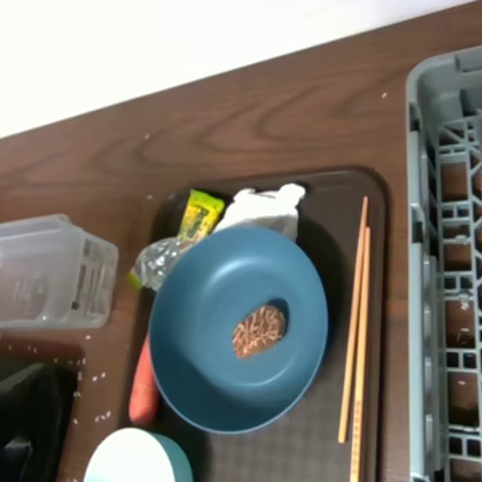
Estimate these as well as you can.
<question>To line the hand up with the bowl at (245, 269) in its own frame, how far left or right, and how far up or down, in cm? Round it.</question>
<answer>Move 5 cm to the left and 16 cm down.</answer>
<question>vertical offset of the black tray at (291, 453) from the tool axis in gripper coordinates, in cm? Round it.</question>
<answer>It's 29 cm down.</answer>
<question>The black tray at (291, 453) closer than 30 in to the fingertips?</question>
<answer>yes</answer>
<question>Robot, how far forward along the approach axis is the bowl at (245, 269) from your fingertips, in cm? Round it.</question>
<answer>About 36 cm.</answer>
